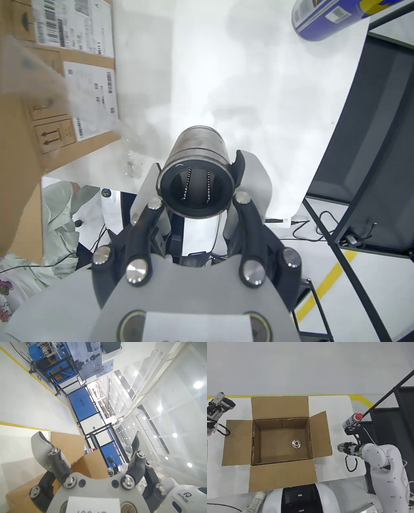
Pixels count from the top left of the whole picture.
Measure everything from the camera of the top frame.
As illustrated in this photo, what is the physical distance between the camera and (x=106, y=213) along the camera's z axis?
0.771 m

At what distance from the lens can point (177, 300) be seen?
0.050 metres

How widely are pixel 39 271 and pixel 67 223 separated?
242mm

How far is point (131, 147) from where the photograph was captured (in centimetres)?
32.2

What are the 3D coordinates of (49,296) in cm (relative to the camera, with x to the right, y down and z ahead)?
(-32.3, 28.6, 29.2)

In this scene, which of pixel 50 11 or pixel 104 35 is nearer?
pixel 50 11

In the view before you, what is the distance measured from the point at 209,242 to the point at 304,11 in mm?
806

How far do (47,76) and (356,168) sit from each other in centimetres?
118.7

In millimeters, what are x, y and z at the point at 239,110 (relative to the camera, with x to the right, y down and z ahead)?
(66, -90, 255)

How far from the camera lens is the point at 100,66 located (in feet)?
0.756

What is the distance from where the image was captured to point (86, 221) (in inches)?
47.45

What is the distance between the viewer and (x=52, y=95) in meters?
0.168

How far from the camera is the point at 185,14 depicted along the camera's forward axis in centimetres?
21.1

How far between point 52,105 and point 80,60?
7.6cm

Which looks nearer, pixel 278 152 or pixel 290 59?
pixel 290 59

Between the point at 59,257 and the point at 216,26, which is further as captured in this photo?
the point at 59,257

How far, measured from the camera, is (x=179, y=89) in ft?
0.850
